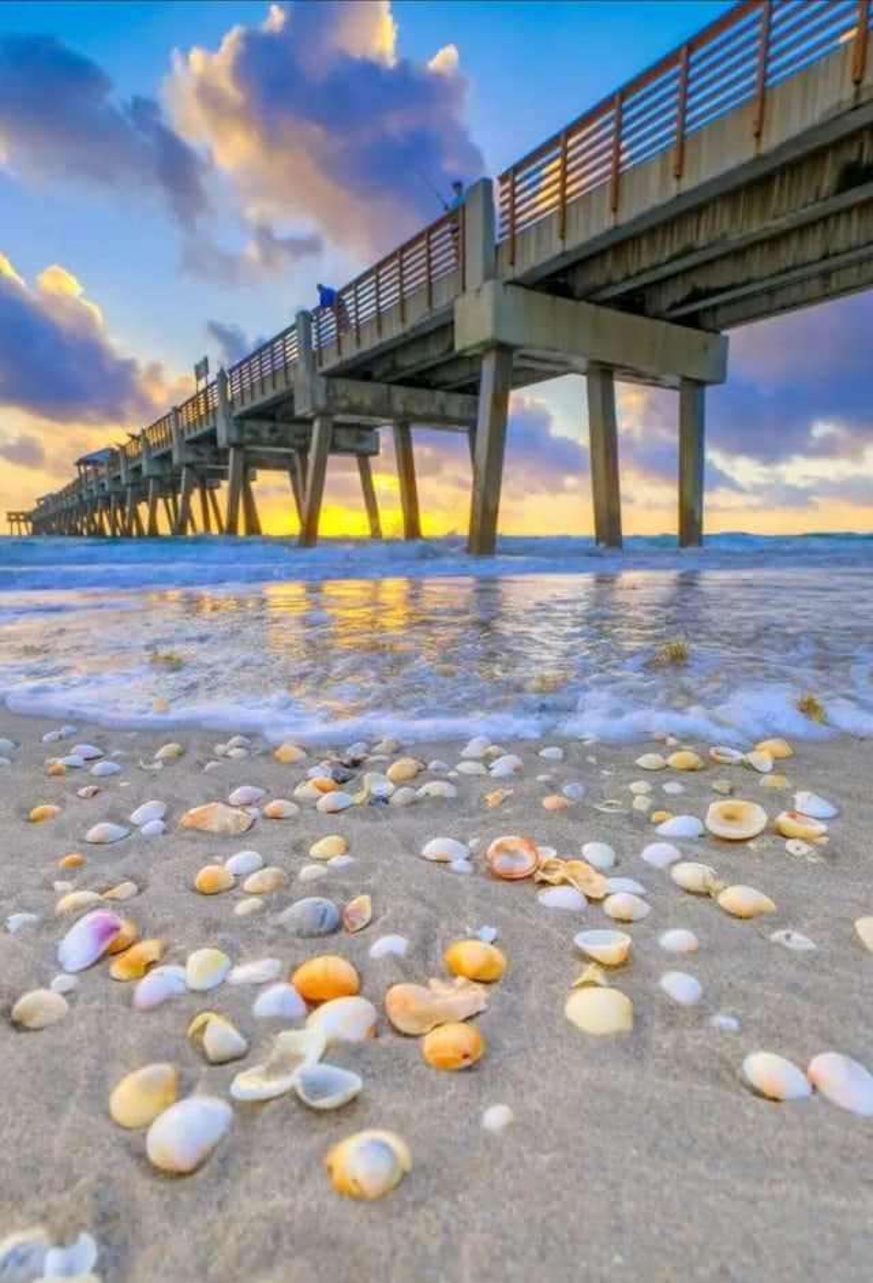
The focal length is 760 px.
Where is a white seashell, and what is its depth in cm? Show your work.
Position in the image: (187, 1133)
Opposite edges: (152, 1162), (227, 1103)
Apparent size = sqrt((227 - 152)**2 + (1162 - 1103)**2) = 95 px
True size ~ 3.9 cm
Depth = focal length * true size / apparent size = 760 * 3.9 / 95 = 31.2 cm
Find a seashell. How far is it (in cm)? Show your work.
Position in the image: (433, 1003)
Opposite edges: (385, 1010), (487, 997)
Apparent size = sqrt((487 - 385)**2 + (1010 - 997)**2) = 103 px
True size ~ 5.2 cm
Depth = focal length * true size / apparent size = 760 * 5.2 / 103 = 38.4 cm
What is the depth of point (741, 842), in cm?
54.7
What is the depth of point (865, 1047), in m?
0.349
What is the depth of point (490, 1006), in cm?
38.2
